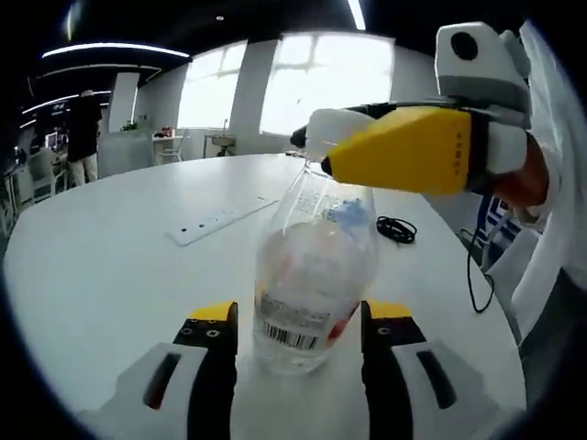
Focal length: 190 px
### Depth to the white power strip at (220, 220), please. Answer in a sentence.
Along the camera's viewing axis, the white power strip at (220, 220) is 0.33 meters out.

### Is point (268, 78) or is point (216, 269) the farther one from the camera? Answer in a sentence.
Seen from the camera, of point (268, 78) and point (216, 269) the further one is point (268, 78).

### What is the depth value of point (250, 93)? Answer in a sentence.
Measured from the camera, point (250, 93) is 2.54 meters away.

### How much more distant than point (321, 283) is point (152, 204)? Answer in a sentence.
From the camera, point (152, 204) is more distant than point (321, 283) by 0.26 meters.

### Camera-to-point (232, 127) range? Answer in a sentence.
From where the picture was taken, point (232, 127) is about 2.85 meters away.

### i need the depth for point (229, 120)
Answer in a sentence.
The photo places point (229, 120) at a depth of 2.83 meters.

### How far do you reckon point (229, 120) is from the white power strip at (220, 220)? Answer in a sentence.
Going straight from point (229, 120) to the white power strip at (220, 220) covers 3.18 meters.

